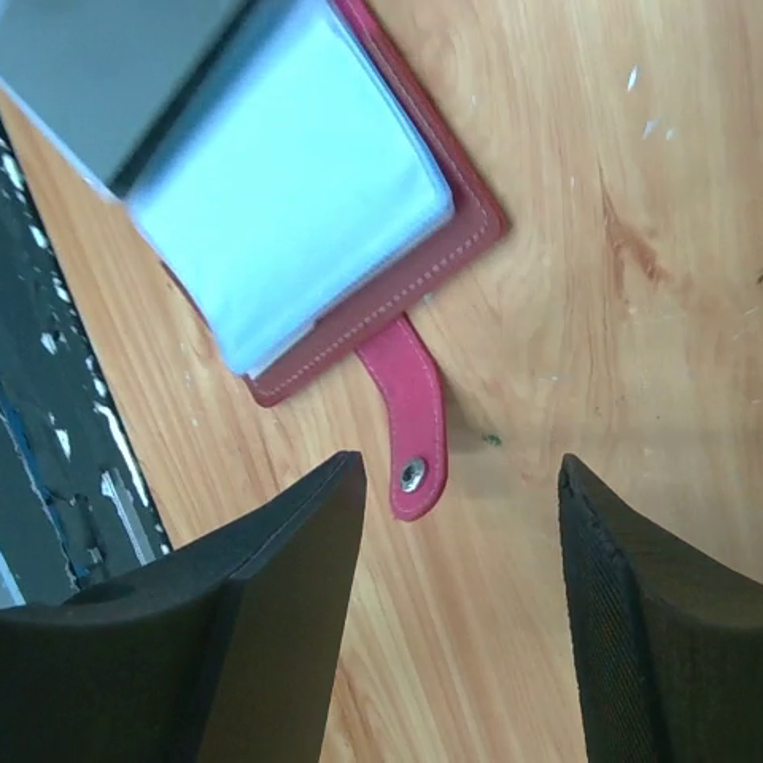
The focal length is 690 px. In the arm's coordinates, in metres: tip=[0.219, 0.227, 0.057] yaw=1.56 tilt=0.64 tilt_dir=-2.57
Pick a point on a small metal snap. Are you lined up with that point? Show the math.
Small metal snap: at (415, 469)
Where the gripper would land if it went straight down: (519, 401)
Error right in the picture: about -0.021 m
Error up in the picture: about -0.015 m
Picture right, in the arm's axes = (cos(yaw), sin(yaw)) = (cos(1.56), sin(1.56)) = (0.011, 1.000)
Picture up, in the arm's axes = (-sin(yaw), cos(yaw)) = (-1.000, 0.011)
Move = error right * picture right + error up * picture up = -0.021 * (0.011, 1.000) + (-0.015) * (-1.000, 0.011) = (0.015, -0.021) m
Target = tip + move = (0.219, 0.227) + (0.015, -0.021) = (0.234, 0.206) m
Distance to move = sqrt(0.015^2 + (-0.021)^2) = 0.026 m
Lined up (within 0.02 m)? 0.026 >= 0.02, so no
